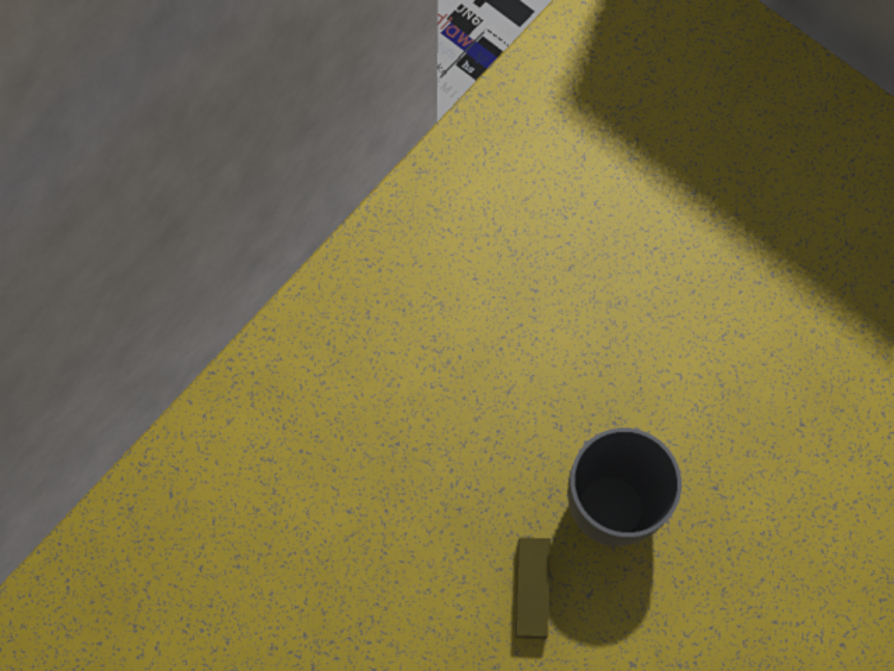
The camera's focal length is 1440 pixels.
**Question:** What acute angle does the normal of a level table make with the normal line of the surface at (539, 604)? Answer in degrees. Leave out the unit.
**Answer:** 0

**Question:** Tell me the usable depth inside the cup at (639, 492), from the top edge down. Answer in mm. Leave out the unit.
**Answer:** 87

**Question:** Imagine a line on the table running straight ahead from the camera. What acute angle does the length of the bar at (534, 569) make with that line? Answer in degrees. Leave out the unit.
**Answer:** 1

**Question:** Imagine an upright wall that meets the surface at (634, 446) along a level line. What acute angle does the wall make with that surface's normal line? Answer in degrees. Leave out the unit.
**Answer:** 86

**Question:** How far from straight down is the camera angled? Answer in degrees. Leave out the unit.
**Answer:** 18

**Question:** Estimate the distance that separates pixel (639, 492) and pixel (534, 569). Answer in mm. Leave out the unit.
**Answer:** 98

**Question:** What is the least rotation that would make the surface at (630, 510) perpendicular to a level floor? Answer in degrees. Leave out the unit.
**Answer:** 90

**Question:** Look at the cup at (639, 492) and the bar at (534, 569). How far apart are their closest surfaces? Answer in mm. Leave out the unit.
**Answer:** 21

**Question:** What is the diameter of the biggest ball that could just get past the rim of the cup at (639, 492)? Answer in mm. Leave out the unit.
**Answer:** 68

